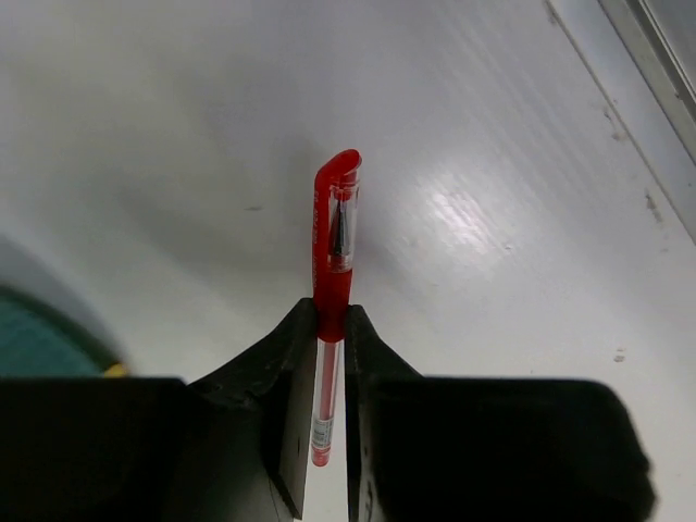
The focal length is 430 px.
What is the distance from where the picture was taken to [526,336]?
17.6cm

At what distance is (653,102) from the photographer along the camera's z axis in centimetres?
13.2

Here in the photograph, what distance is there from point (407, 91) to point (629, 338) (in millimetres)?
136

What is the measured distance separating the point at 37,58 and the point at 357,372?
5.48 inches

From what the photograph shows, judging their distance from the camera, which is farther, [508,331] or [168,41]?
[508,331]

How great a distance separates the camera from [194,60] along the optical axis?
0.131 metres

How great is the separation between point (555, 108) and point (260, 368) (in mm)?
119

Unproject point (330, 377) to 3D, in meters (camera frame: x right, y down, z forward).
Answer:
(-0.007, 0.042, 0.160)

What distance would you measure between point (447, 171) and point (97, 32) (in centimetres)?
11.8

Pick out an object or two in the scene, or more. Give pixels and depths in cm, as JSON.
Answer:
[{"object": "thin red pen", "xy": [334, 233], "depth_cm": 12.4}]

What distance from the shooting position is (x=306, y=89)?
134 mm

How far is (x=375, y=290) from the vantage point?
0.549 feet

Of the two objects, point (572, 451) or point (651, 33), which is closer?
point (572, 451)

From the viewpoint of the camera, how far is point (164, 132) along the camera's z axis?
141mm

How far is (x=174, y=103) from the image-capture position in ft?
0.450

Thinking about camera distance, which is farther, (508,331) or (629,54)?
(508,331)

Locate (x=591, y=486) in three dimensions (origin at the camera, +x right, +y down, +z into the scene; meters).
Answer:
(0.017, 0.015, 0.029)

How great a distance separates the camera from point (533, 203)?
0.149 meters
